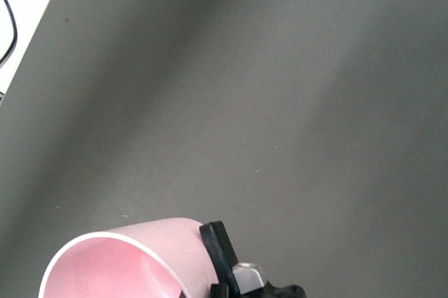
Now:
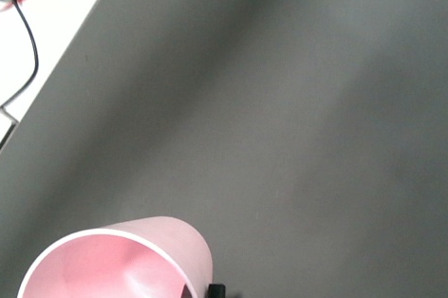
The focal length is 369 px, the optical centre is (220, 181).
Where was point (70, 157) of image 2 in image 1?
[61, 126]
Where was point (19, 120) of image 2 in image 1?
[4, 92]
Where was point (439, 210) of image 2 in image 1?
[445, 151]
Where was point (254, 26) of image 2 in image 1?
out of view
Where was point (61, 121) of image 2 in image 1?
[47, 89]
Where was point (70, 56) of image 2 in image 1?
[50, 20]
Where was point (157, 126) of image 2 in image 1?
[147, 87]
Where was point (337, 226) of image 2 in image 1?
[340, 176]
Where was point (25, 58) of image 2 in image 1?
[2, 26]
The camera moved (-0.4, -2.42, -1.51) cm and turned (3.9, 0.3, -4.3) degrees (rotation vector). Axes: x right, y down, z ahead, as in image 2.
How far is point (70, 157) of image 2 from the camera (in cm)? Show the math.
Same point in image 1: (61, 126)
Lens distortion: small
With the camera's turn undone = (61, 126) rotated by (-3.9, -0.3, 4.3) degrees = (64, 140)
Disparity in y = 140 - 157 = -17 px
Pixels from centre = 140 - 181 = -41 px
Depth = (focal length * move down - pixels from centre * move ahead) / disparity = (369 * (-2.42) - (-41) * (-1.51)) / (-17) = (-892.98 - 61.91) / (-17) = -954.89 / (-17) = 56.2 cm
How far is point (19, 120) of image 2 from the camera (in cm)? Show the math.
Same point in image 1: (4, 92)
Lens distortion: small
With the camera's turn undone = (4, 92) rotated by (-3.9, -0.3, 4.3) degrees = (11, 102)
Disparity in y = 102 - 120 = -18 px
Pixels from centre = 102 - 181 = -79 px
Depth = (focal length * move down - pixels from centre * move ahead) / disparity = (369 * (-2.42) - (-79) * (-1.51)) / (-18) = (-892.98 - 119.29) / (-18) = -1012.27 / (-18) = 56.2 cm
